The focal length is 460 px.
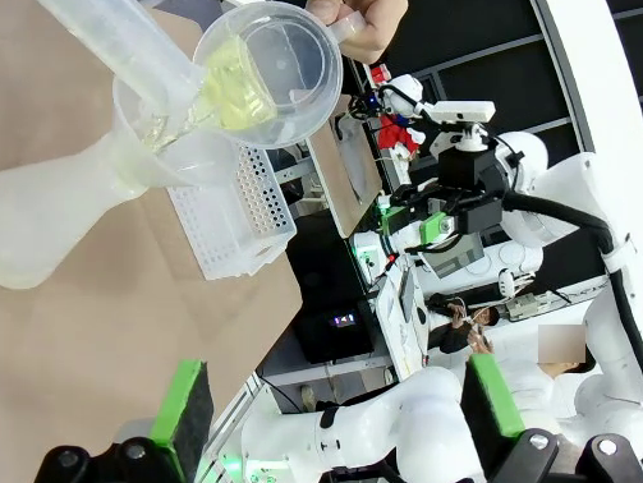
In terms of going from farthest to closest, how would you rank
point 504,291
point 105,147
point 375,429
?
point 504,291 > point 375,429 > point 105,147

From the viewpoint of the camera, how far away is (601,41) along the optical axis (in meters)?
3.66

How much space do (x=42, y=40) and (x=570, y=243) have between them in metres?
4.87

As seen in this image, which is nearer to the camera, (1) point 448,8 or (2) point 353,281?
(2) point 353,281

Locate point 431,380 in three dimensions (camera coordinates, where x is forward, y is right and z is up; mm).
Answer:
(767, 190, -242)

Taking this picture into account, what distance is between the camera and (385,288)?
1966 mm

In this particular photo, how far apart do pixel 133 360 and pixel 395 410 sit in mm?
464

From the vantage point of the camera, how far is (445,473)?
0.60m

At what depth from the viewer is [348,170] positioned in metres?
2.04

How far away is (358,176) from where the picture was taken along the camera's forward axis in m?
2.21

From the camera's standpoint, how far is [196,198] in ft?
2.05

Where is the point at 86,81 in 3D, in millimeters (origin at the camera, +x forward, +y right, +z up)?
(491, -288, 194)

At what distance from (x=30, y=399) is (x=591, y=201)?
662 millimetres

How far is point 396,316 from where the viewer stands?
6.676 feet

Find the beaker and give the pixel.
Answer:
(271, 70)

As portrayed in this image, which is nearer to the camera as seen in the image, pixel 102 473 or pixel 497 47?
pixel 102 473

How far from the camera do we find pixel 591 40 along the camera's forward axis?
3.69 meters

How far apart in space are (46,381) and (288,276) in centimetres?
57.1
